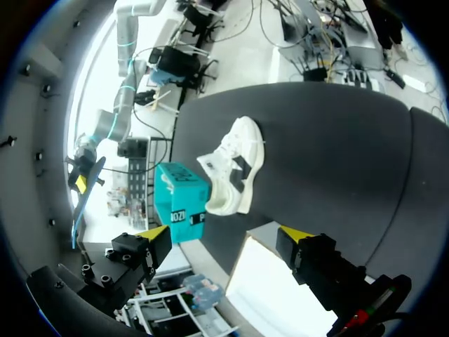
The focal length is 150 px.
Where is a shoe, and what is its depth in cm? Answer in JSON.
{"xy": [233, 165], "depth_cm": 37.8}
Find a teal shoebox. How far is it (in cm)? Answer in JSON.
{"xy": [181, 192], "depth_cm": 54.5}
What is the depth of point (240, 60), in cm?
153.6
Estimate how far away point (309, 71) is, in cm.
77.5
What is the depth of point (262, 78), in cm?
127.4
